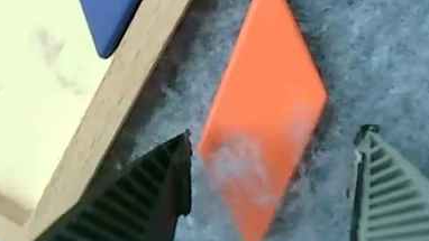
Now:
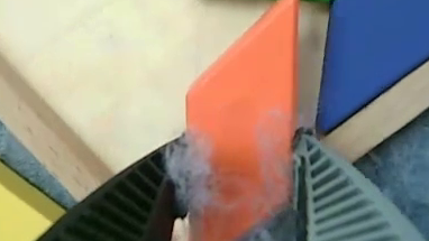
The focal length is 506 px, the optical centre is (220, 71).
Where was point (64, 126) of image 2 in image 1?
out of view
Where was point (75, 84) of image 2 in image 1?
out of view
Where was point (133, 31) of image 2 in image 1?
out of view
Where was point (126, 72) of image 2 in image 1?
out of view
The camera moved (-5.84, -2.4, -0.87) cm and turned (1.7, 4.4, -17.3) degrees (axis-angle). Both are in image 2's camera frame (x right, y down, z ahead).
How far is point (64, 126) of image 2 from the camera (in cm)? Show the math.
In image 1: out of view, so can't triangulate
Depth by eye ≈ 13.6 cm
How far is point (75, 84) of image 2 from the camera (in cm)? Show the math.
In image 1: out of view, so can't triangulate
Depth by eye ≈ 13.4 cm
